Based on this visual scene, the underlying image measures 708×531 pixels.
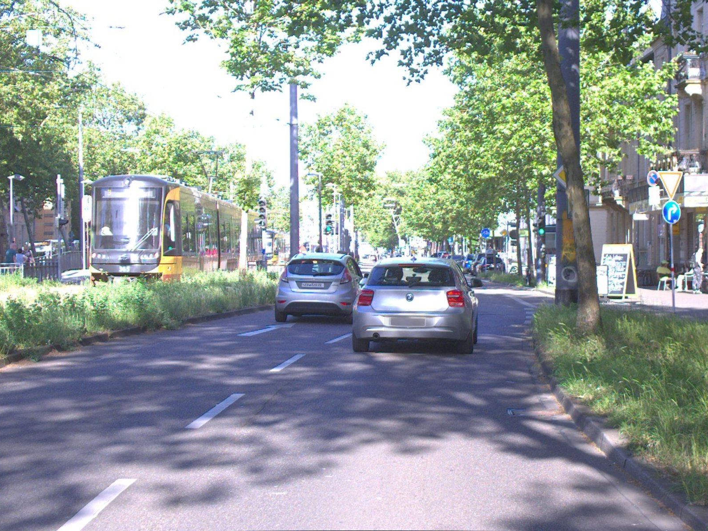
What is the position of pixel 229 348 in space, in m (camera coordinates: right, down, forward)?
(-1.89, 1.24, 23.00)

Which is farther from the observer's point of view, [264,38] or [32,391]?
[264,38]

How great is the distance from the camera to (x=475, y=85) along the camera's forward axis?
2435 inches

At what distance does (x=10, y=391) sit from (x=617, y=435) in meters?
7.01

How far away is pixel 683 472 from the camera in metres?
9.81

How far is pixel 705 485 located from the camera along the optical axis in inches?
351

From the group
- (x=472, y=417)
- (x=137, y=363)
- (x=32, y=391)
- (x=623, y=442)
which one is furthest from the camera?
(x=137, y=363)

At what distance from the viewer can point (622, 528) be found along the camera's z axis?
8.48 meters

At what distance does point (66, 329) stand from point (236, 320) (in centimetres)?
938

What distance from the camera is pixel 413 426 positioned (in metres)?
13.3

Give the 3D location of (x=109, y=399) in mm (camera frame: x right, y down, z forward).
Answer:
(-2461, 1339, 15293)

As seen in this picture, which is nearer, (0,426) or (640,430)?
(640,430)

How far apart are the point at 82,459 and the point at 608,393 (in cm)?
554

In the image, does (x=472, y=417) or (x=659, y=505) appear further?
(x=472, y=417)

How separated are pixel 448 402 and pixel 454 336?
18.7 feet

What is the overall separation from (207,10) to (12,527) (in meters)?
33.3

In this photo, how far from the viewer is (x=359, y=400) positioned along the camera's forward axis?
15661 mm

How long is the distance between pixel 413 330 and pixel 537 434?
8193 millimetres

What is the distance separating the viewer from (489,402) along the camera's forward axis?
50.7ft

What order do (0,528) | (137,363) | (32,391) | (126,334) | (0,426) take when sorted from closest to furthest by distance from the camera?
(0,528), (0,426), (32,391), (137,363), (126,334)

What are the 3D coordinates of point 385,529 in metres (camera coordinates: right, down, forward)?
(0.17, 1.44, 8.30)

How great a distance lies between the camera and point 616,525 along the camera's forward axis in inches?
338

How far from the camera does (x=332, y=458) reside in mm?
11333
